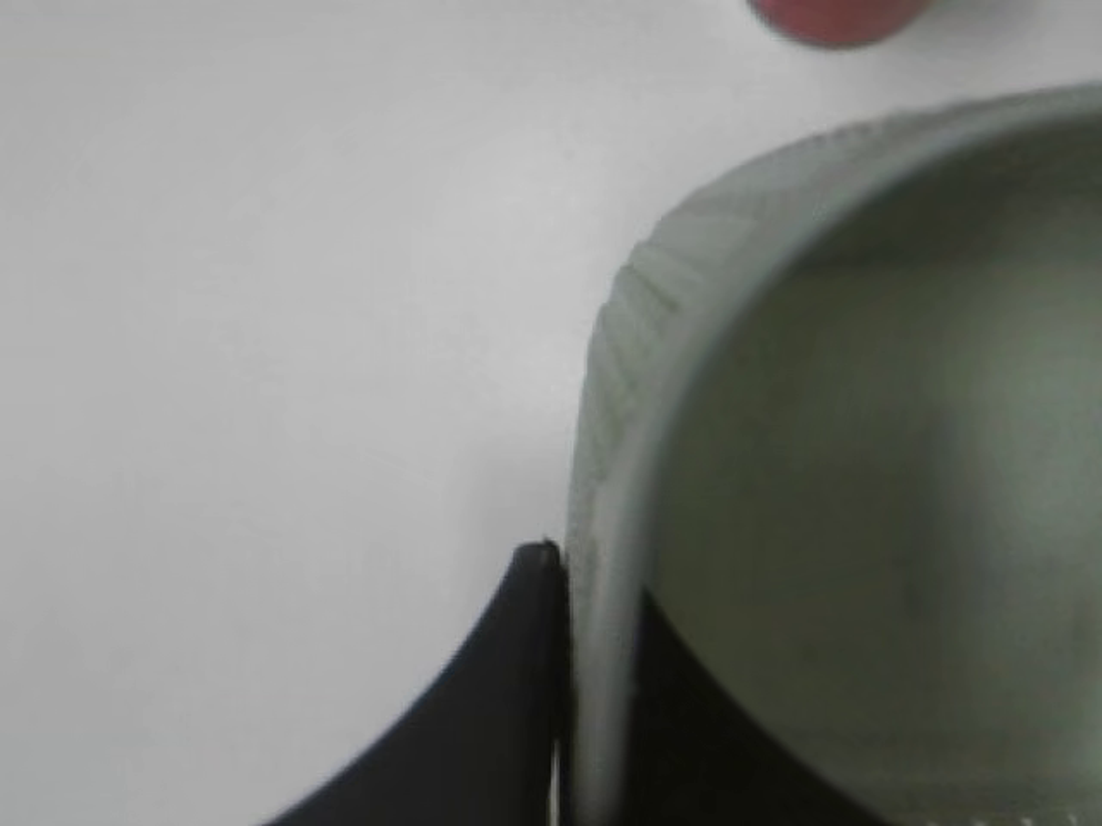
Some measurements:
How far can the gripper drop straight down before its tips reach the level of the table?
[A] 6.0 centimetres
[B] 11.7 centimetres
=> [B]
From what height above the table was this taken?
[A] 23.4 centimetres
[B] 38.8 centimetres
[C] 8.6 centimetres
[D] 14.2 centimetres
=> [A]
